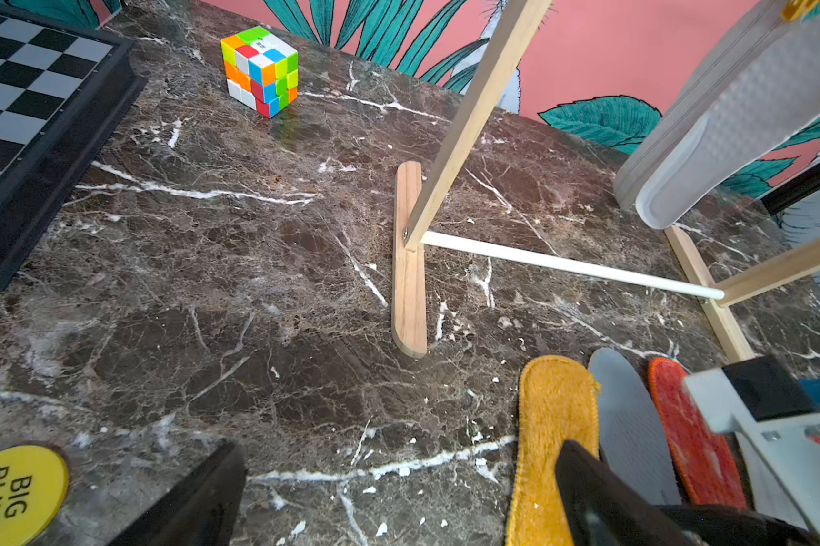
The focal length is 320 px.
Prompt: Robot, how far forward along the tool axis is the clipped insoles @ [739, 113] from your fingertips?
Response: 10.8 inches

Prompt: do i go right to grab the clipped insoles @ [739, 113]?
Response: yes

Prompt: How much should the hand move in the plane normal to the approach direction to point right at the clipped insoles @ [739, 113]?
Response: 12.8 inches right; 3.2 inches up

